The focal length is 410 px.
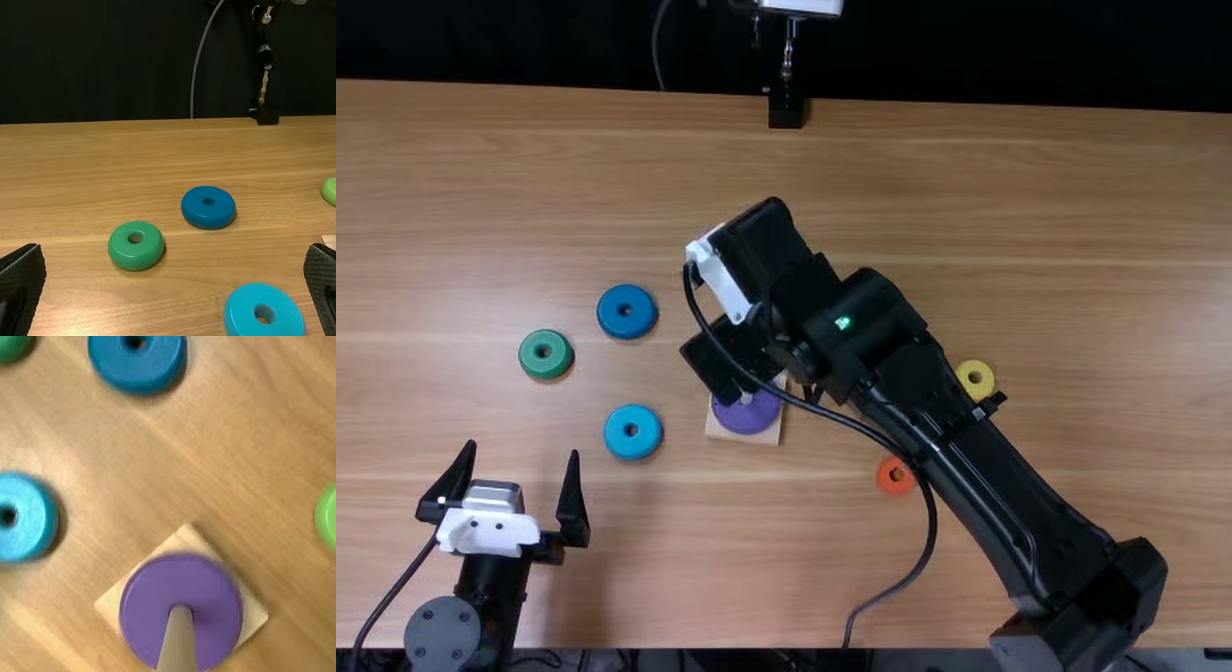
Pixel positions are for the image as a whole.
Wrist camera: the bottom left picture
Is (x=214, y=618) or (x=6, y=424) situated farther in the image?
(x=6, y=424)

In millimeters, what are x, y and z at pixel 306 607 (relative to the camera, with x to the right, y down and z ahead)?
(98, 73, 285)

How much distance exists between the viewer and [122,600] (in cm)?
25.2

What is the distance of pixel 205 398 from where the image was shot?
0.297 metres

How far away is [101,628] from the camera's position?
0.947 ft

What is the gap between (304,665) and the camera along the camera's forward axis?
28.2cm

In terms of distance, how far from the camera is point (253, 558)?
0.288 meters

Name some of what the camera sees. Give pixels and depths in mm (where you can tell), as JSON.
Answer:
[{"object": "purple ring", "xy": [214, 602]}, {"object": "peg", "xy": [176, 660], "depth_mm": 144}]

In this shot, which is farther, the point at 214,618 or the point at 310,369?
the point at 310,369

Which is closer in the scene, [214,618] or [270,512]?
[214,618]

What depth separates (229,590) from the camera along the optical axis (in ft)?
0.816

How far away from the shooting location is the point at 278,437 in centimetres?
29.3

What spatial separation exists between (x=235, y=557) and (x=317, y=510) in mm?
65

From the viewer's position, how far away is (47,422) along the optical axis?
0.986 feet

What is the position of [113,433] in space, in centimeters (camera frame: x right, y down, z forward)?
(-3.9, -5.0, 29.8)

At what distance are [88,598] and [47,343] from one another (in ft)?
0.605
